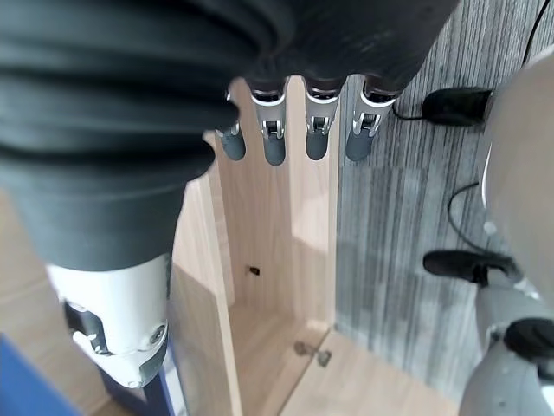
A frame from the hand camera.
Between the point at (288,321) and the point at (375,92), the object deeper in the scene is the point at (288,321).
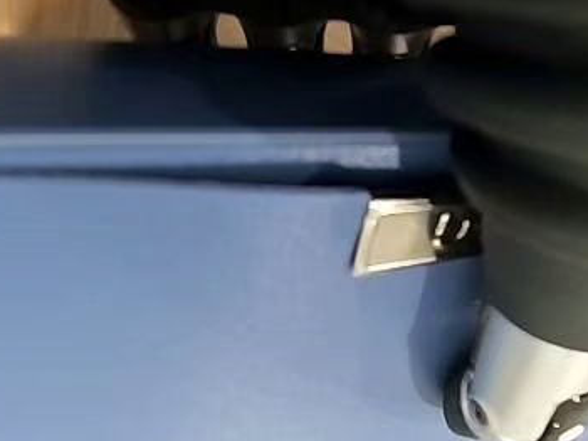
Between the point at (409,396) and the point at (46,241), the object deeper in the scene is the point at (409,396).
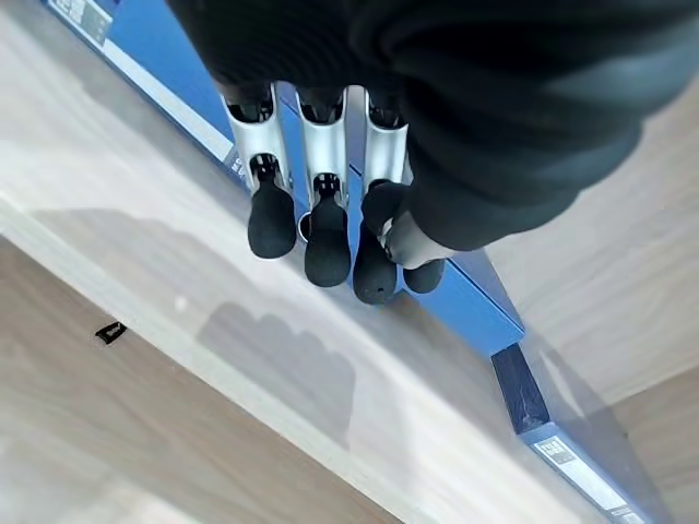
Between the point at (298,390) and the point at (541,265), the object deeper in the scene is the point at (541,265).
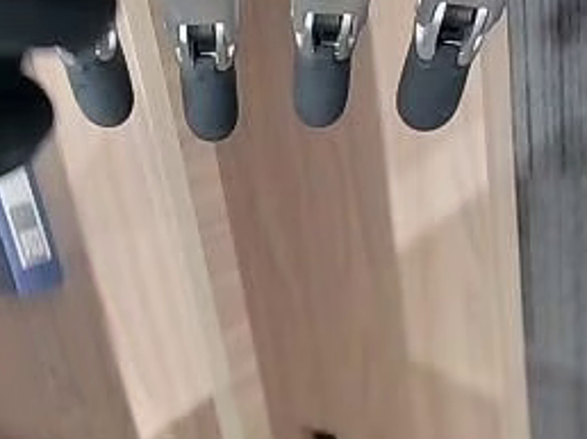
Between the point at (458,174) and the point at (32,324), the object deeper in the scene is the point at (458,174).
